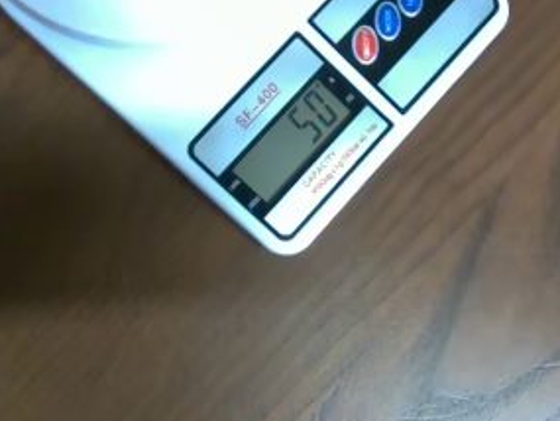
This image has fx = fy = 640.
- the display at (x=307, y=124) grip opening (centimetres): 2
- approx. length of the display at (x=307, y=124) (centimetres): 5
